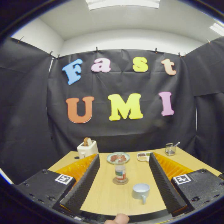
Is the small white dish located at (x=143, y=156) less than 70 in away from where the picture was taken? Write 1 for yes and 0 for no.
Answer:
1
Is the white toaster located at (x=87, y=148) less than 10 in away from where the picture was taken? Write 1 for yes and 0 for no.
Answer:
0
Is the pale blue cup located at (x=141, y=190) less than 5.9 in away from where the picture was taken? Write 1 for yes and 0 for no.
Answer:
0
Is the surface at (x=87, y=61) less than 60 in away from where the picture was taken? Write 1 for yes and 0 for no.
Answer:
1
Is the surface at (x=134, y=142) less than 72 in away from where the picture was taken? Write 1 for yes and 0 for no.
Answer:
1
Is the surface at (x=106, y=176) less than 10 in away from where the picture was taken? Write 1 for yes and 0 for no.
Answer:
0
